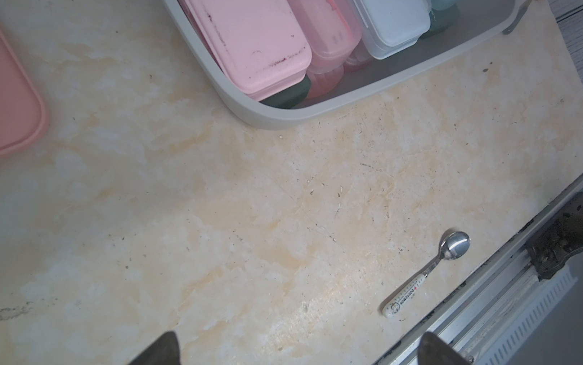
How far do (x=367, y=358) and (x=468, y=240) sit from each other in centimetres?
22.1

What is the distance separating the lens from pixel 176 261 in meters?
0.254

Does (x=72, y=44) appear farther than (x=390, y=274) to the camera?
No

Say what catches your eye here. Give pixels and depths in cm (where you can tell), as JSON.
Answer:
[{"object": "small wooden-headed utensil", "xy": [520, 7]}, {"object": "metal spoon", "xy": [430, 272], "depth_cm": 34.5}]

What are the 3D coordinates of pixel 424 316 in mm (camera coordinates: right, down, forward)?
(188, 179, 333)

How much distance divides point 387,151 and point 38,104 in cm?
40.8

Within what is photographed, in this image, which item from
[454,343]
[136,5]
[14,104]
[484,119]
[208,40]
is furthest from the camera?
[484,119]

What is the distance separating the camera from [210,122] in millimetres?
289

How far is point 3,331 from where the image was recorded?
0.206m

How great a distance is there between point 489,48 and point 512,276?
1.231ft

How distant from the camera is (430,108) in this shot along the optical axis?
1.291 ft

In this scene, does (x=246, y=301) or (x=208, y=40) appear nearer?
(x=208, y=40)

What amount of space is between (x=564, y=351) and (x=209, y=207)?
625 mm

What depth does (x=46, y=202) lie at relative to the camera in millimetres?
232

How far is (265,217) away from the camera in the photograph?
0.290 m

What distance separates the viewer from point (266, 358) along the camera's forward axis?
0.865 ft

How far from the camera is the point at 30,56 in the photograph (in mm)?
249

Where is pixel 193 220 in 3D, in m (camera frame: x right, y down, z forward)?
(-0.109, 0.041, 0.266)
